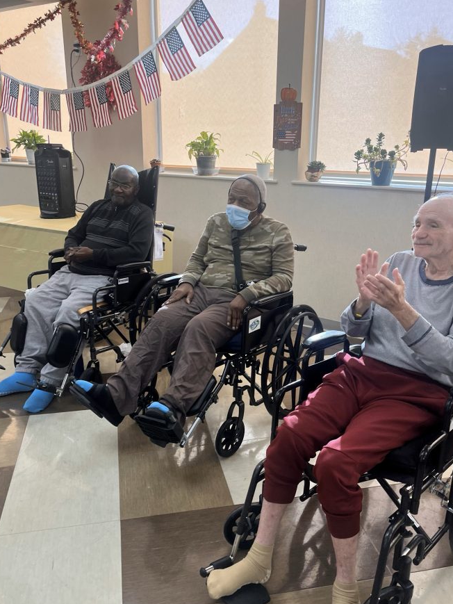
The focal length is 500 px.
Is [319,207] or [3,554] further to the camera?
[319,207]

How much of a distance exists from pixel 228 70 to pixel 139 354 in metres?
2.84

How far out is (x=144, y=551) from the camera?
1.72 metres

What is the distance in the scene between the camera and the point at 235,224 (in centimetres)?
246

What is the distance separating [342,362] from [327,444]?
438 millimetres

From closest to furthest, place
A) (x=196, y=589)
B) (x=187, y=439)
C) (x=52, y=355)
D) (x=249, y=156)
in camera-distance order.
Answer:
(x=196, y=589) < (x=187, y=439) < (x=52, y=355) < (x=249, y=156)

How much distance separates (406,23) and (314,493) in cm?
301

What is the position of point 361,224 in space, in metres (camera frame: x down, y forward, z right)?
(-0.54, 3.48, 0.94)

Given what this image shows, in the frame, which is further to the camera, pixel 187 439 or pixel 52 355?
pixel 52 355

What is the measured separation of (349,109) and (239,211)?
1671 mm

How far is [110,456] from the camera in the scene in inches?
88.0

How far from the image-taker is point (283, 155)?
3687mm

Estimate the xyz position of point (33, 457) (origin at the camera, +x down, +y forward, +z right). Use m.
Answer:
(0.69, 2.21, -0.86)

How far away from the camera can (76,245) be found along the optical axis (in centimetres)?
308

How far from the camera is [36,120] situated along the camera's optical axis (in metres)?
3.78

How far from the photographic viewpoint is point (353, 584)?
4.51ft

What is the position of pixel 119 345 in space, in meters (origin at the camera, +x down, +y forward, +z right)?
(0.30, 3.43, -0.73)

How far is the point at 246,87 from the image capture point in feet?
13.1

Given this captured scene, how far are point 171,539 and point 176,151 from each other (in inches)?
140

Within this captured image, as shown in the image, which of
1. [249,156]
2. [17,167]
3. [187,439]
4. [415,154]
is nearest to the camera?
[187,439]

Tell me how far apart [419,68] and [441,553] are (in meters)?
2.36

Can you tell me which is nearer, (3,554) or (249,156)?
(3,554)

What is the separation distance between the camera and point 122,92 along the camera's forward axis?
3476 mm
